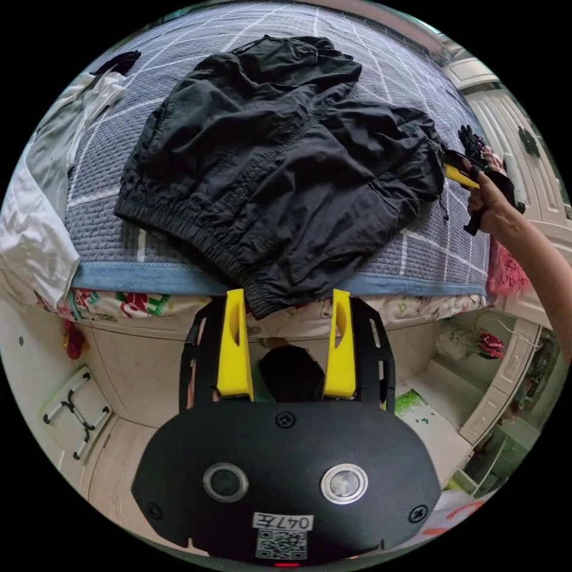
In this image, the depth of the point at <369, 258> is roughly 0.217 m.
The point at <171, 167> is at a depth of 0.121 m.
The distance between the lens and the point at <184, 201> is 0.139 m.
